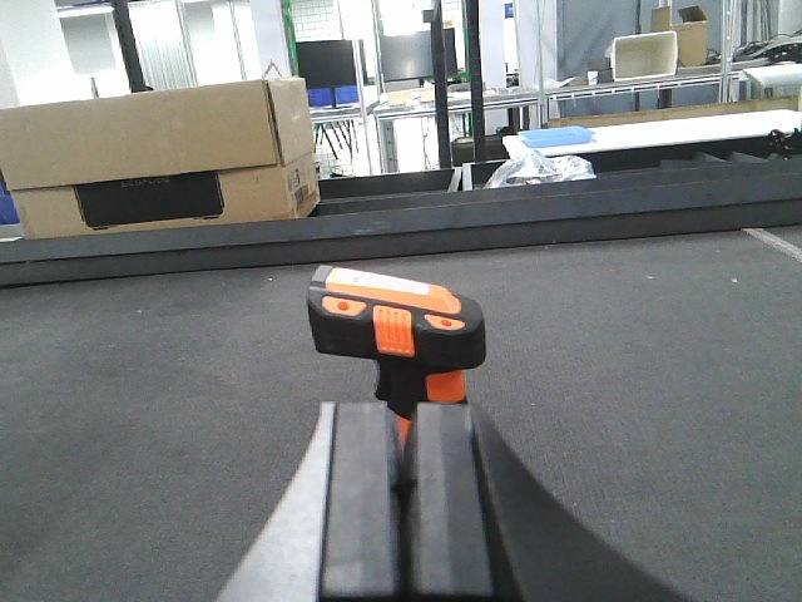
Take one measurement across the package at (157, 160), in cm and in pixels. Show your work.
True span ≈ 22.6 cm
Edges: (151, 91), (164, 227)
Span in the image = √((164 − 151)² + (227 − 91)²) = 137 px
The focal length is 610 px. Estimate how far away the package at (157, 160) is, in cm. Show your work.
Depth = focal length × true span / span in the image = 610 × 22.6 / 137 = 100.6 cm
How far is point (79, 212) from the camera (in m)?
1.07
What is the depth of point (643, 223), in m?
0.95
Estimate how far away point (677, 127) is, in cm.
228.8
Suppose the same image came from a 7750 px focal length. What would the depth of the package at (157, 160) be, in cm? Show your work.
Depth = focal length × true span / span in the image = 7750 × 22.6 / 137 = 1278.5 cm
